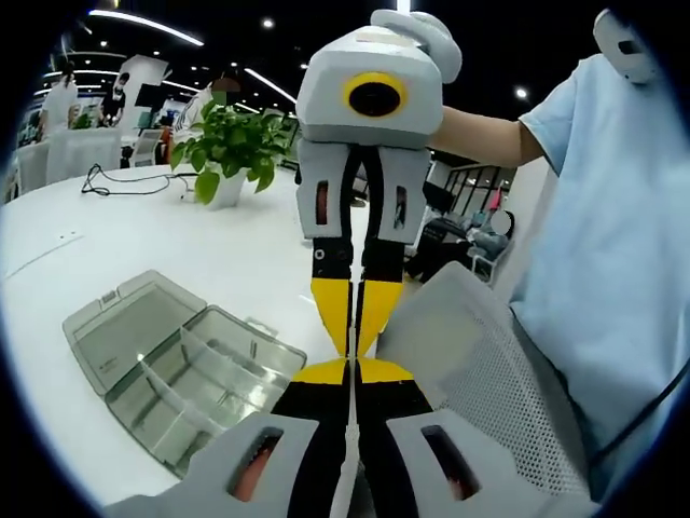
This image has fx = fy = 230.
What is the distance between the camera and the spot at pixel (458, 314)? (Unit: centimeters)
I'd estimate 26.2 centimeters.
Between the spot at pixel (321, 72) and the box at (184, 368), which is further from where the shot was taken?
The box at (184, 368) is further away.
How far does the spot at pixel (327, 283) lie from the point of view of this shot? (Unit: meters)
That's 0.117 meters.
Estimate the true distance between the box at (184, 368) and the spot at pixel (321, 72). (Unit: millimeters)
Roughly 253 millimeters.
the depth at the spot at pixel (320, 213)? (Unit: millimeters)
It's 122 millimeters away.
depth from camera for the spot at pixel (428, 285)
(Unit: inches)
Depth: 13.5 inches.
